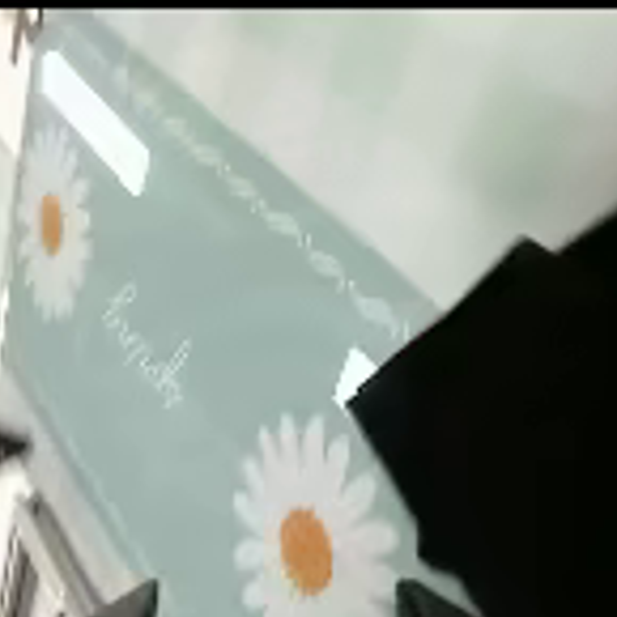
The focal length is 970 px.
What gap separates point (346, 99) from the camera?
1.228ft

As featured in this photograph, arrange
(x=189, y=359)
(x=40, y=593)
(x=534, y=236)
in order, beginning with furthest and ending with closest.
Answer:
(x=40, y=593), (x=189, y=359), (x=534, y=236)

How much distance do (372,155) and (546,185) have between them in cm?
8.6

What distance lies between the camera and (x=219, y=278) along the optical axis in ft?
1.527

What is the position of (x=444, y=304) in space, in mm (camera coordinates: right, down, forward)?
(46, -1, 335)

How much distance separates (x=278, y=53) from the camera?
0.412 meters

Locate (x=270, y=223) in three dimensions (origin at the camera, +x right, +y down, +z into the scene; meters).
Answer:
(-0.017, -0.036, 0.425)

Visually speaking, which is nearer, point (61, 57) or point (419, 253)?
point (419, 253)

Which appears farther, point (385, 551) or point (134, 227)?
point (134, 227)

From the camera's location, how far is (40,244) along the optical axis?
0.662m

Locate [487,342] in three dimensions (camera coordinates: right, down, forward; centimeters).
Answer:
(5.7, 1.1, 31.7)

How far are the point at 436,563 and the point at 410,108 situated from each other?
15.9 centimetres

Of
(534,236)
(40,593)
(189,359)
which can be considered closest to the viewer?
(534,236)

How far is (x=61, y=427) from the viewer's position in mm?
651

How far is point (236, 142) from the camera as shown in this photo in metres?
0.445

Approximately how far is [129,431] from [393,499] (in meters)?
0.239

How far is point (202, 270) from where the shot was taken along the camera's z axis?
479mm

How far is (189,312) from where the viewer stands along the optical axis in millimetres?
491

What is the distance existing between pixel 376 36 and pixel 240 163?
10.7 centimetres

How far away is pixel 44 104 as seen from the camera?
642 mm

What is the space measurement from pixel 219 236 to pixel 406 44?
0.495 feet

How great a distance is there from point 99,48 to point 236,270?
19.1 cm

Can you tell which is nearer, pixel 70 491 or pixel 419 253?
pixel 419 253
